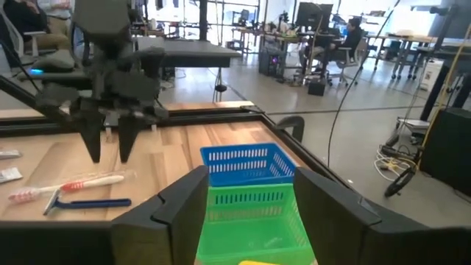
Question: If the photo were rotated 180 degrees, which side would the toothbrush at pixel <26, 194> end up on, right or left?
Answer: Right.

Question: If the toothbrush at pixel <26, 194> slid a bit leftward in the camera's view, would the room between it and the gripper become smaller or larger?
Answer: Larger.

